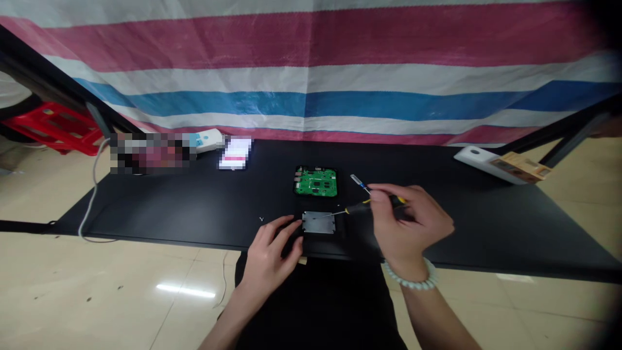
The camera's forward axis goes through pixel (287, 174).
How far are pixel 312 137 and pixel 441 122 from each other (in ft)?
1.028

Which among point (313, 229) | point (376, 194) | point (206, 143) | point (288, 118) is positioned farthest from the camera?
point (206, 143)

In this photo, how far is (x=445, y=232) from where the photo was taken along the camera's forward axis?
6.22 inches

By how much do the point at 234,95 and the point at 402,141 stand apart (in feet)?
1.565

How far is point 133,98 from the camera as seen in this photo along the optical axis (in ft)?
1.223

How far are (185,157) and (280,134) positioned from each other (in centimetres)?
29.7

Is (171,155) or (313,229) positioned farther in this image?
(171,155)

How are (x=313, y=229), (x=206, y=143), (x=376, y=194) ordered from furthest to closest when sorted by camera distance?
(x=206, y=143), (x=313, y=229), (x=376, y=194)

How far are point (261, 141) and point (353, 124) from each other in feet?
0.915

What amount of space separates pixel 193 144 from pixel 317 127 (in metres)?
0.371

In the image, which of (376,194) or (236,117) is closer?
(376,194)

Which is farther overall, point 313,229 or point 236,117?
point 236,117

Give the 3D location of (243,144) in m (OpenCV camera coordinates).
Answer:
(-0.142, -0.127, 0.489)

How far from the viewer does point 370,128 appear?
0.405 metres

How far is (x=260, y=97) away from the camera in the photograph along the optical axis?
348 millimetres

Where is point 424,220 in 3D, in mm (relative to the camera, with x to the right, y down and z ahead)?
(147, 65, 163)

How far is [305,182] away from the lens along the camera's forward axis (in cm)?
36.6

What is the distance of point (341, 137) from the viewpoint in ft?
1.482

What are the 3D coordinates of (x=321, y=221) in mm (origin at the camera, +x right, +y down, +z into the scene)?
(68, 125, 308)

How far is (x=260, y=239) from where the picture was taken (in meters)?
0.256

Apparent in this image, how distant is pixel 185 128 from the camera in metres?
0.483

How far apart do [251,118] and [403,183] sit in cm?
48.8

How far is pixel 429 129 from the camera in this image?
39.1 cm
